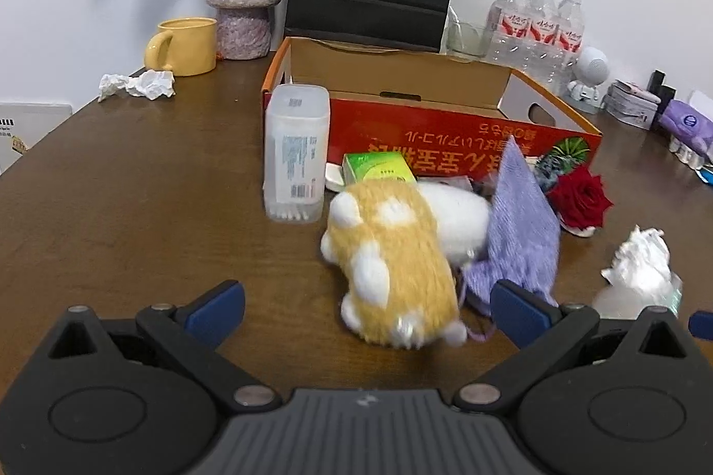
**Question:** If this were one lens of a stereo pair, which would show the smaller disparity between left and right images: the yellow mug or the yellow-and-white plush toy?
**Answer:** The yellow mug

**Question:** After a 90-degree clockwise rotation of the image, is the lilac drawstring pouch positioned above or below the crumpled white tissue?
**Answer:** Above

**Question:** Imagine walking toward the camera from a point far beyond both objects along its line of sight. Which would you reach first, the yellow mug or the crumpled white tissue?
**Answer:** The yellow mug

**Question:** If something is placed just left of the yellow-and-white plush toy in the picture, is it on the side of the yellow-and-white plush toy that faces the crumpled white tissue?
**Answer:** No

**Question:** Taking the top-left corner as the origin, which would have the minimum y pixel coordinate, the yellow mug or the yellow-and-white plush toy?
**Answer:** The yellow mug

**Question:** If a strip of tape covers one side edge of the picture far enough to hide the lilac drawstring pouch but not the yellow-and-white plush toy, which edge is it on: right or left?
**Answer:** Right

